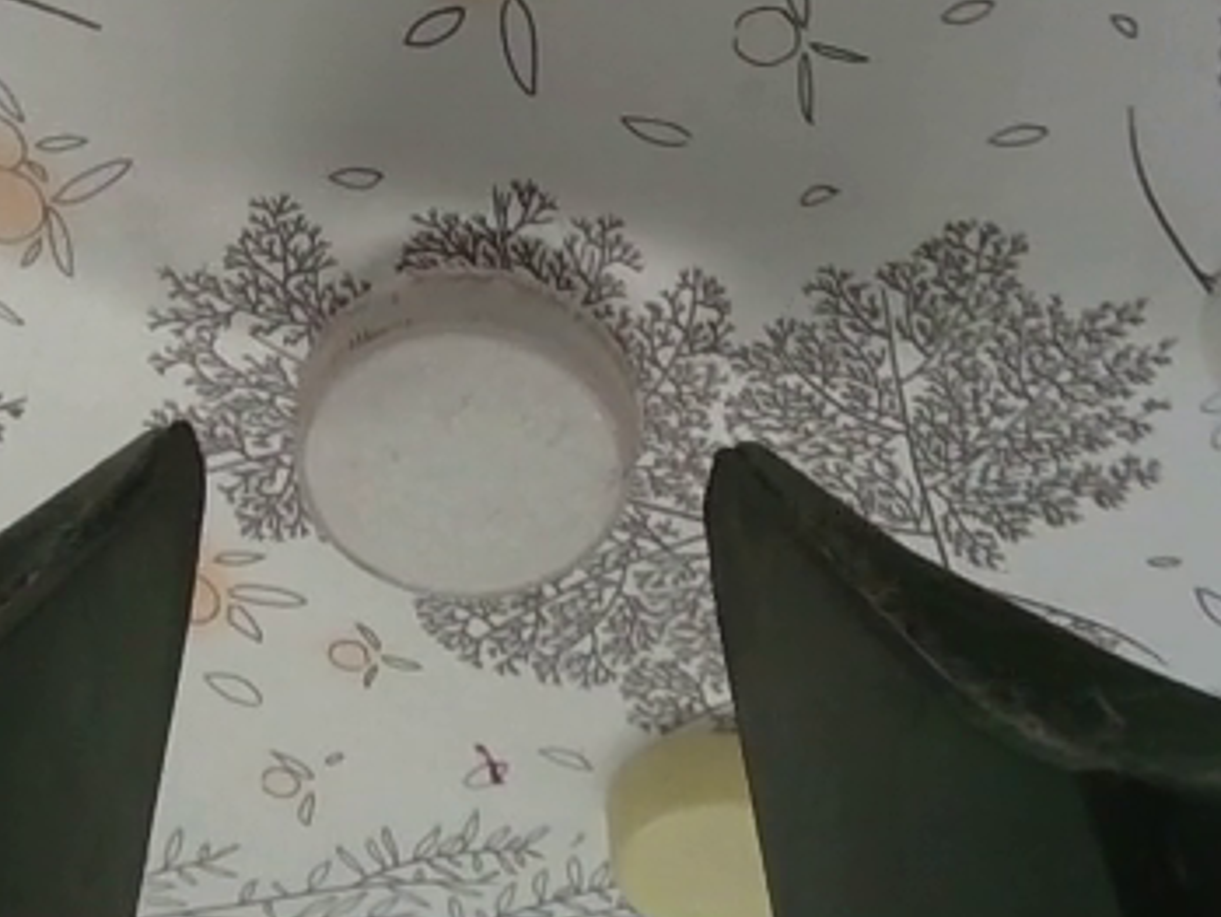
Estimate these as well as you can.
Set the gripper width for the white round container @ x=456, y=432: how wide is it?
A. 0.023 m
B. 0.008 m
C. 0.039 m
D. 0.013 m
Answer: C
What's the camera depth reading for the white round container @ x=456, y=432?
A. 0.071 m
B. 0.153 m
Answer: B
